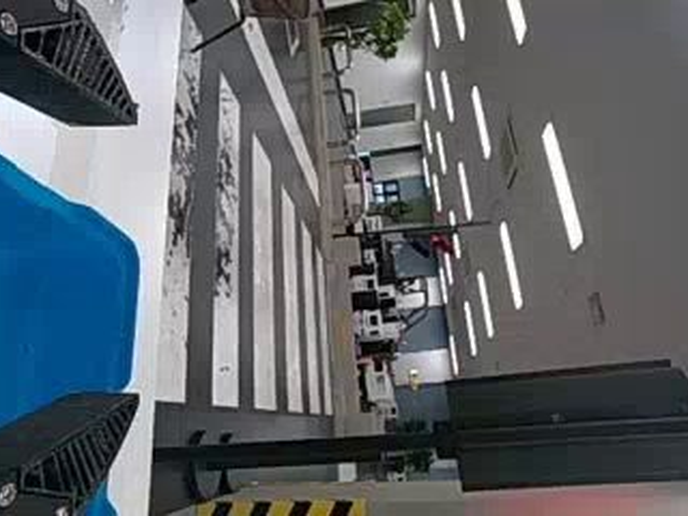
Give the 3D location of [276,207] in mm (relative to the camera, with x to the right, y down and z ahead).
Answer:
(-617, -454, 4165)

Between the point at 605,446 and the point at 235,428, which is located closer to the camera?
the point at 605,446

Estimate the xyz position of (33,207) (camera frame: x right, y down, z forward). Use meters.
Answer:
(-0.206, -0.033, 0.291)

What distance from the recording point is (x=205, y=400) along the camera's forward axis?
230.4 cm

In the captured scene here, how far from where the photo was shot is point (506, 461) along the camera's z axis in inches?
55.67

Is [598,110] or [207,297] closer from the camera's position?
[207,297]

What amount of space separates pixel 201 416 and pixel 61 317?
2.081 m

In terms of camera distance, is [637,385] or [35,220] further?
[637,385]

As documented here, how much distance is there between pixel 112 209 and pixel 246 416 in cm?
257.6

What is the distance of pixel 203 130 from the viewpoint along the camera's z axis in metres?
2.679

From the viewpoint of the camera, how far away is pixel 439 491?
206.6 centimetres

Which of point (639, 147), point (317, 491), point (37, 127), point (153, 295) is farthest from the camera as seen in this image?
point (639, 147)

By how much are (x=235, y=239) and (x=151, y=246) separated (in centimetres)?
251.0

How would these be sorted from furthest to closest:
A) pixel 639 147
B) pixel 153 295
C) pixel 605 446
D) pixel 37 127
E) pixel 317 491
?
1. pixel 639 147
2. pixel 317 491
3. pixel 605 446
4. pixel 153 295
5. pixel 37 127

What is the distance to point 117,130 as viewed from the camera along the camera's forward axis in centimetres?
50.4

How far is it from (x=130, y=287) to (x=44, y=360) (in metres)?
0.081

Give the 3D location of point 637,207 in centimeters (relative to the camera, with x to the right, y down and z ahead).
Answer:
(190.1, -33.0, 317.6)

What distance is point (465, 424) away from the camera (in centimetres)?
143.6

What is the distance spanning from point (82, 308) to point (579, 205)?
418.5cm

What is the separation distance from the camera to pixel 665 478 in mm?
1370

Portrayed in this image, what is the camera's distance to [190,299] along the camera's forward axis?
2271 millimetres

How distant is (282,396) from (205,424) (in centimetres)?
143.9

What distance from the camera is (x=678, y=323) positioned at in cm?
288.9
